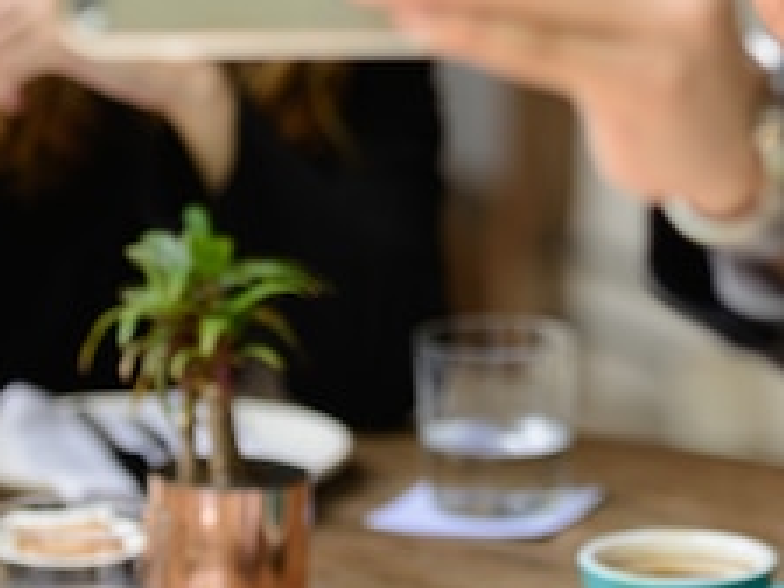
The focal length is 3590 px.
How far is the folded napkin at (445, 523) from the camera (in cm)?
241.0
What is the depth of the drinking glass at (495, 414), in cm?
246.9
